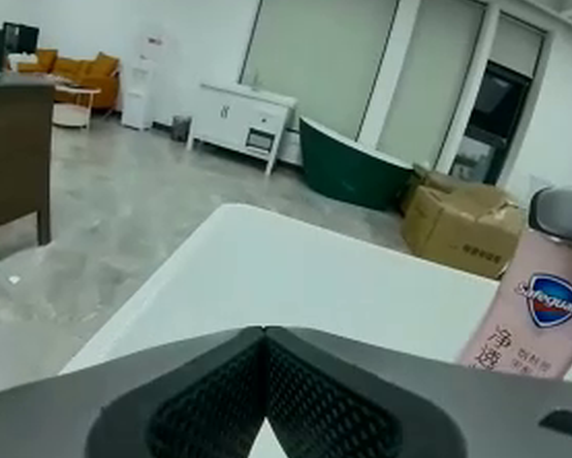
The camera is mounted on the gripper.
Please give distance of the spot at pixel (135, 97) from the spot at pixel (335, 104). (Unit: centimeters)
Around 239.2 cm, point to point.
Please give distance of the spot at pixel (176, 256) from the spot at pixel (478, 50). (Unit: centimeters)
Around 387.9 cm, point to point.
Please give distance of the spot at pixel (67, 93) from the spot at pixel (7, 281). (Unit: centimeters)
Around 304.4 cm, point to point.
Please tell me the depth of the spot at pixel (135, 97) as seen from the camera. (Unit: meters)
The spot at pixel (135, 97) sits about 3.241 m away.
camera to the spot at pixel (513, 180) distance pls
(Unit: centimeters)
I'd estimate 331.8 cm.
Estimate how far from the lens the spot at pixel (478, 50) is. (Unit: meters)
The spot at pixel (478, 50) sits about 2.882 m away.
